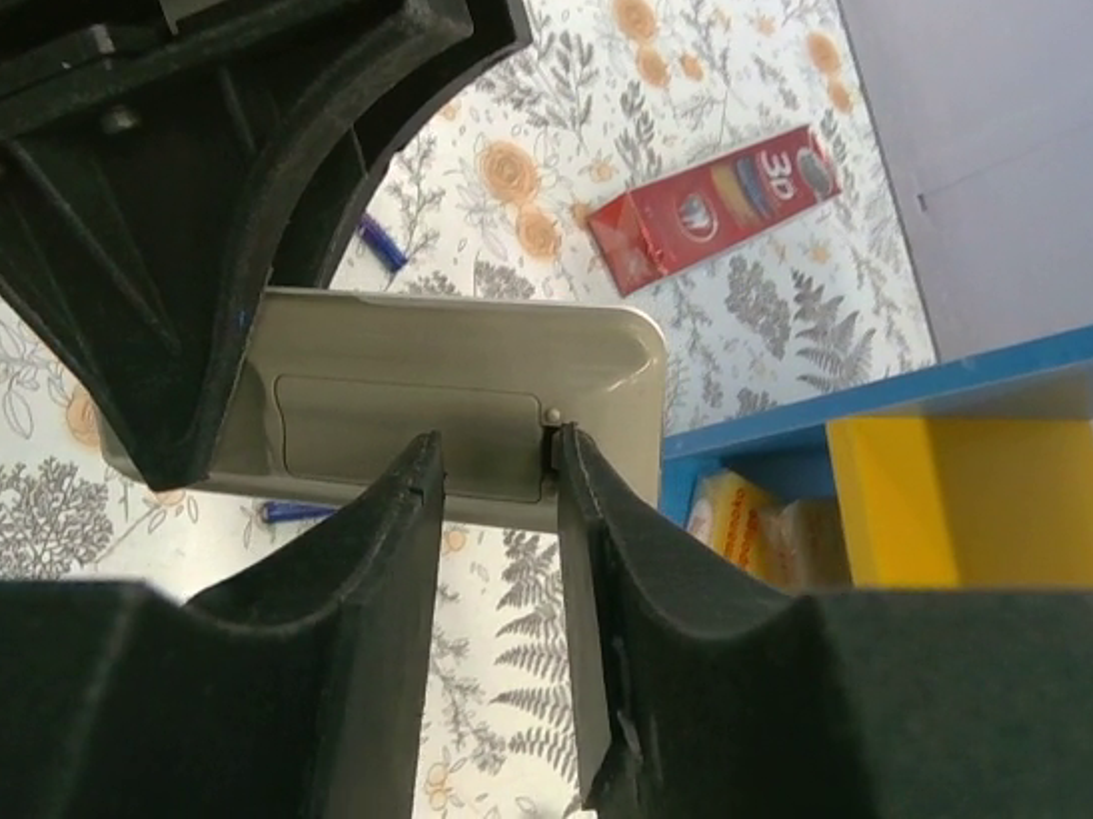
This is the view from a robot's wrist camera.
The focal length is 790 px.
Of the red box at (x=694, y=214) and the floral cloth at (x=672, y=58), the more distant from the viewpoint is the floral cloth.
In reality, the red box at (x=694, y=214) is 2.1 inches wide.
